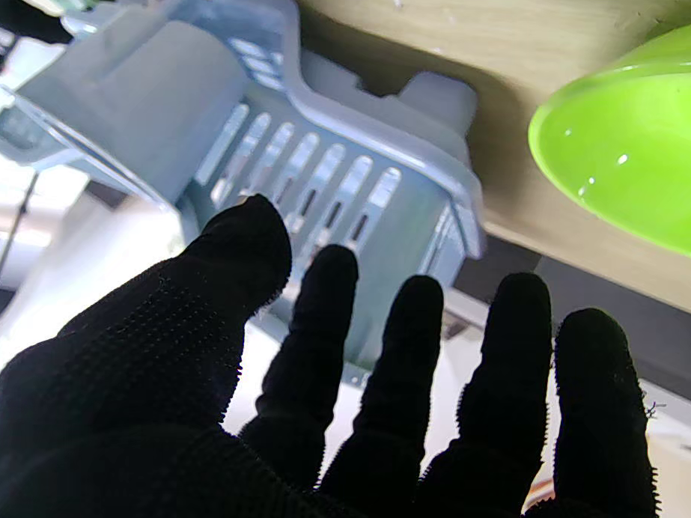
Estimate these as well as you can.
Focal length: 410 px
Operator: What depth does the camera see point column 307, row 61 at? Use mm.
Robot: 282
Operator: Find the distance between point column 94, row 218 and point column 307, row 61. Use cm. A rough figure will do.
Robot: 101
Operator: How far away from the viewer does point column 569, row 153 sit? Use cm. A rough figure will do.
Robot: 19
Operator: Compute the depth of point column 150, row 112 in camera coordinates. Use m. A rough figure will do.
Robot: 0.24
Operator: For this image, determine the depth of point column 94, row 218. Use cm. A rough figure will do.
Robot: 108
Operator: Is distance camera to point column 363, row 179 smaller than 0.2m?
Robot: no
